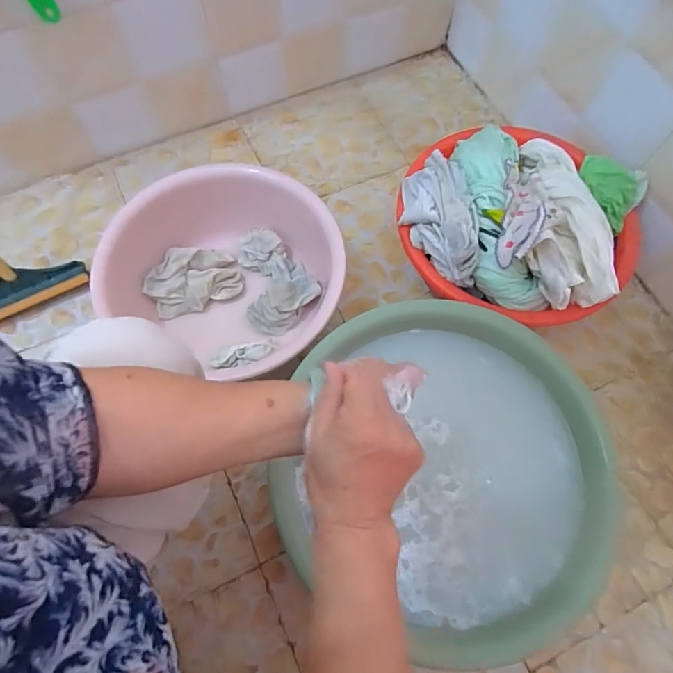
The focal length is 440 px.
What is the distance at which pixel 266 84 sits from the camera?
972 millimetres

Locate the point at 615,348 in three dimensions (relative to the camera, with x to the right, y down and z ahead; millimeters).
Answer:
(518, 23, 812)

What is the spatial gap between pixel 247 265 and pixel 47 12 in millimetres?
484

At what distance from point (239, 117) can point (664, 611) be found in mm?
1213

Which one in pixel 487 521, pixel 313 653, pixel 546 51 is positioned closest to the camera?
pixel 313 653

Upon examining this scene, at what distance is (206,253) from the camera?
0.838 m

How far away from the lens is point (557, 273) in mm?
622

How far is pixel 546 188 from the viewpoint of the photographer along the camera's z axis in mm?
711

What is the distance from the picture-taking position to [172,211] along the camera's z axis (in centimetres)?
78.0

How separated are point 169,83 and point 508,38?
73.5 centimetres

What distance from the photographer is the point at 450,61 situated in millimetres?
1084

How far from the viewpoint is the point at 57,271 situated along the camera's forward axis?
2.643 ft

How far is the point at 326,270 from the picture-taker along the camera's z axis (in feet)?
2.742

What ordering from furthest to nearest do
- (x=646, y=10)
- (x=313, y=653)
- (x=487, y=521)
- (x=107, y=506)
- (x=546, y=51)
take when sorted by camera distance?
(x=546, y=51) > (x=646, y=10) > (x=487, y=521) > (x=107, y=506) > (x=313, y=653)

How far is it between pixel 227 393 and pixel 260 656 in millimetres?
511

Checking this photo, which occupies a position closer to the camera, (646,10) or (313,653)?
(313,653)

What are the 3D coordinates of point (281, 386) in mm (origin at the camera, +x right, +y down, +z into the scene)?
(-45, 41, 358)

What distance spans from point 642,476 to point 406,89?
946 mm

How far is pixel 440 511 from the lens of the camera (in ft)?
1.919

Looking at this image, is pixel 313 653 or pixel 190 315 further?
pixel 190 315

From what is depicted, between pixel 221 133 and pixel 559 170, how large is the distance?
2.331 ft

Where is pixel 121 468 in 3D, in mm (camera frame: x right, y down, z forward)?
(-150, 92, 305)

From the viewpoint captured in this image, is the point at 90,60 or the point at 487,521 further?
the point at 90,60
